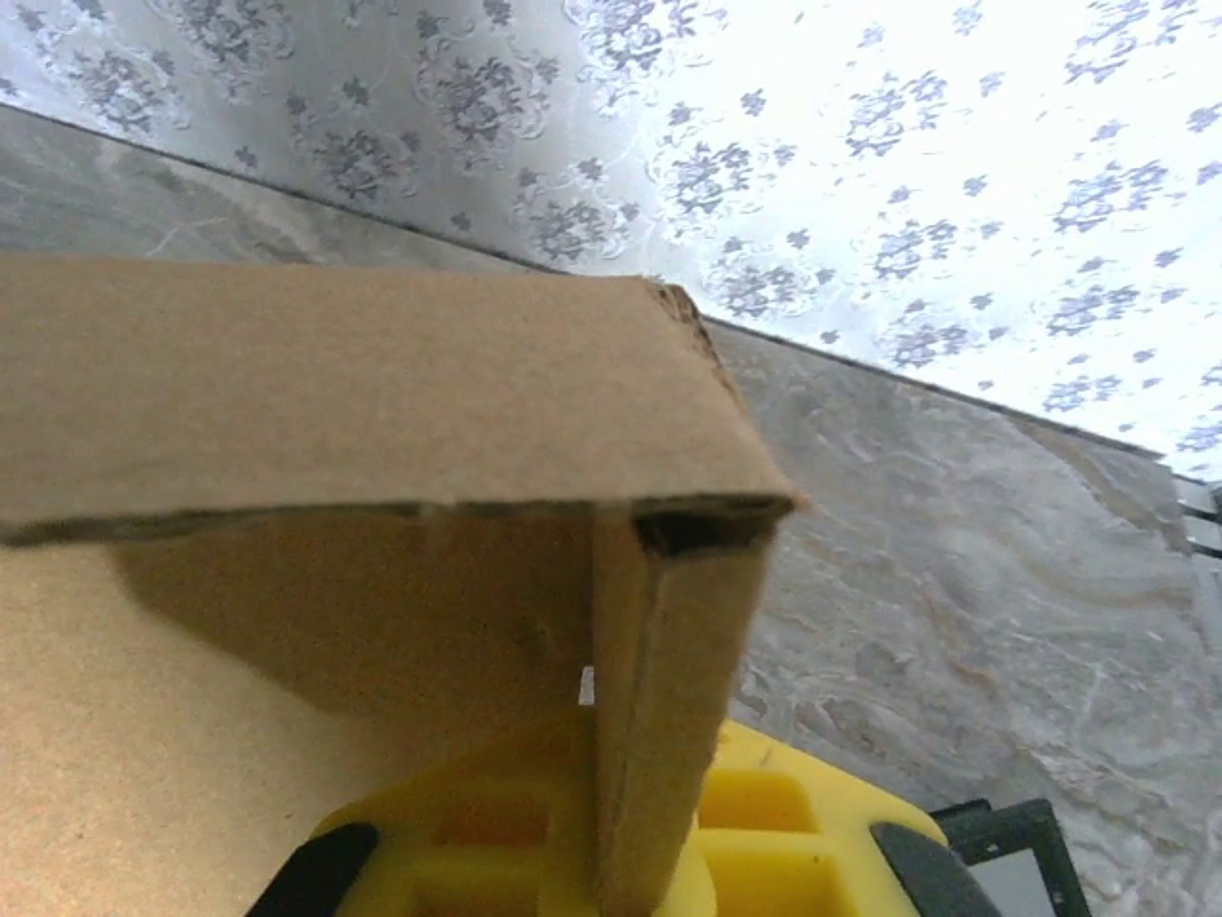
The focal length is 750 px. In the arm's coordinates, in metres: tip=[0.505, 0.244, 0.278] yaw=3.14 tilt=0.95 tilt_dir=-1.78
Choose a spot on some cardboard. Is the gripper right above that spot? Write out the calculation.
Cardboard: pixel (375, 501)
Spot straight below the gripper: (453, 818)
Gap right in the image ≈ -0.030 m
Gap up in the image ≈ 0.006 m
Image right, in the arm's axes = (cos(yaw), sin(yaw)) = (cos(3.14), sin(3.14)) = (-1.000, 0.002)
Image up, in the arm's axes = (-sin(yaw), cos(yaw)) = (-0.002, -1.000)
Move = gap right × image right + gap up × image up = -0.030 × (-1.000, 0.002) + 0.006 × (-0.002, -1.000) = (0.030, -0.006) m
Goal = tip + move = (0.505, 0.244) + (0.030, -0.006) = (0.535, 0.238) m
Length of the move = √(0.030² + (-0.006)²) = 0.031 m
Lined up (within 0.02 m)? 0.031 ≥ 0.02, so no
